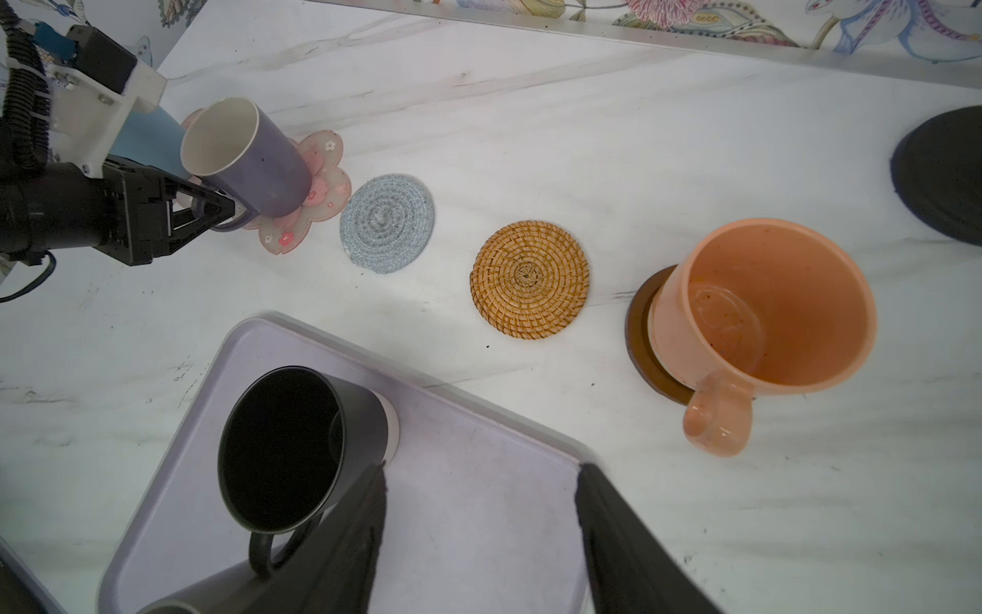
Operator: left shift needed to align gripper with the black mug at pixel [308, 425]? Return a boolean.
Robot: True
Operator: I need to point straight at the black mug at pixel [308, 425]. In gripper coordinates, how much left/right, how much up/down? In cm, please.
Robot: 13.9 cm to the left, 12.4 cm down
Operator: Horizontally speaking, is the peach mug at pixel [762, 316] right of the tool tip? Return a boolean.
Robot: True
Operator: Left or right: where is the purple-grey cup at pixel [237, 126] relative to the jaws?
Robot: Left
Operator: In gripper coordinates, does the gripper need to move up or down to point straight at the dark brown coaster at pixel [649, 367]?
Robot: Down
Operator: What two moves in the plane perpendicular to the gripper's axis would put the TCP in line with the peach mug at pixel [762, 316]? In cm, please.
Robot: 20.4 cm to the right, 3.8 cm down
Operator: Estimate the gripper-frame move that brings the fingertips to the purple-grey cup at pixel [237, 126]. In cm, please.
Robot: 26.1 cm to the left, 7.3 cm up, 33.5 cm forward
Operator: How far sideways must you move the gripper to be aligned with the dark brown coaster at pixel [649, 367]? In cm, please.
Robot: 13.2 cm to the right
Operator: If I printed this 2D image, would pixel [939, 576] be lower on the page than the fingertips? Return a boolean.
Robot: True
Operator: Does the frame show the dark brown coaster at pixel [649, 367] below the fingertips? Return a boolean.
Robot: False
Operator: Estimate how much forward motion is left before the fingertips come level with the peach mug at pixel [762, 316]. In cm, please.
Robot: 15.6 cm
